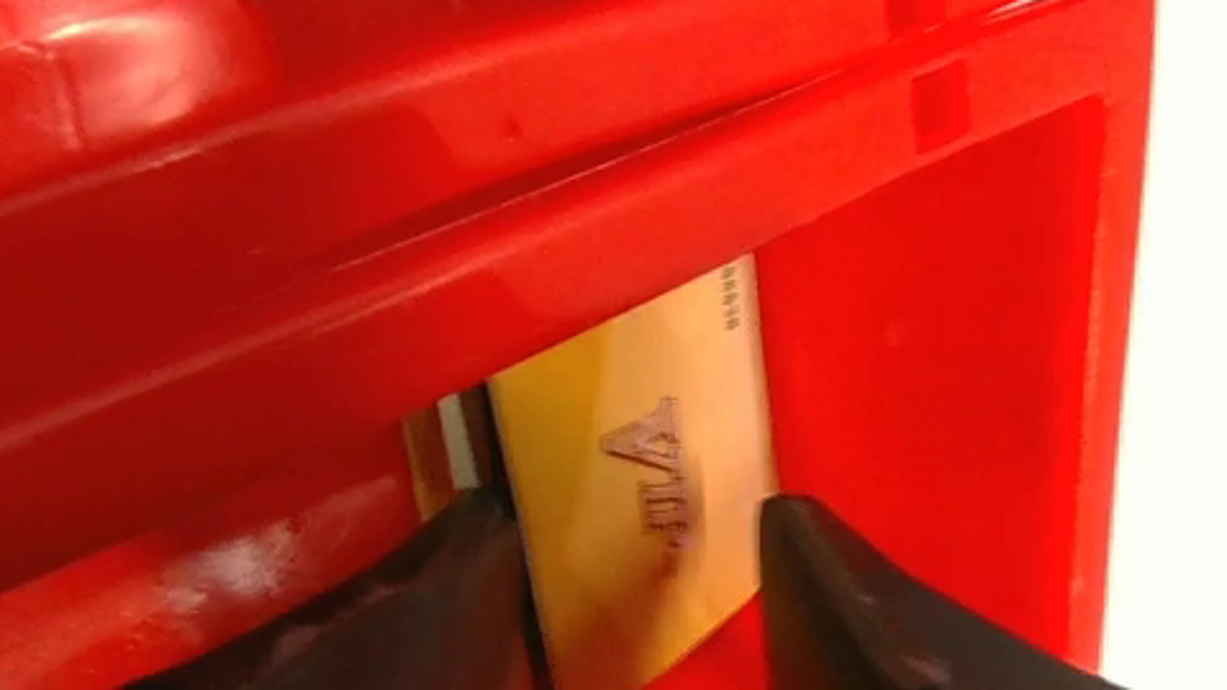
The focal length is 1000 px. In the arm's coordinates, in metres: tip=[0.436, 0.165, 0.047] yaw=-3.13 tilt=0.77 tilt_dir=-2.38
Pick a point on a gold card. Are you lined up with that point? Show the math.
Gold card: pixel (637, 437)
Where the gripper would land, going straight down: (635, 513)
Offset right in the picture ≈ 0.001 m
Offset up in the picture ≈ 0.013 m
Picture right, in the arm's axes = (cos(yaw), sin(yaw)) = (cos(-3.13), sin(-3.13)) = (-1.000, -0.012)
Picture up, in the arm's axes = (-sin(yaw), cos(yaw)) = (0.012, -1.000)
Move = offset right · picture right + offset up · picture up = 0.001 · (-1.000, -0.012) + 0.013 · (0.012, -1.000) = (-0.001, -0.013) m
Goal = tip + move = (0.436, 0.165) + (-0.001, -0.013) = (0.435, 0.152) m
Length of the move = √((-0.001)² + (-0.013)²) = 0.013 m
Lined up (within 0.02 m)? 0.013 < 0.02, so yes
